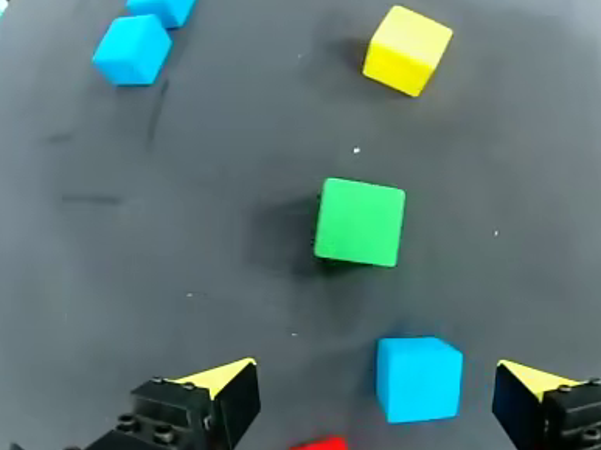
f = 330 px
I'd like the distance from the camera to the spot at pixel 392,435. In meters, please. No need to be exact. 0.14
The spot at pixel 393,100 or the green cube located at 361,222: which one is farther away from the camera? spot at pixel 393,100
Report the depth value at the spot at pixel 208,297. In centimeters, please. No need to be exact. 15
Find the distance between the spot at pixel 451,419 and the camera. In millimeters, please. 133
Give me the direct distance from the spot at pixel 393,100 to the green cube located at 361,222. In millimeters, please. 76
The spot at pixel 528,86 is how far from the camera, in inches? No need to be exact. 6
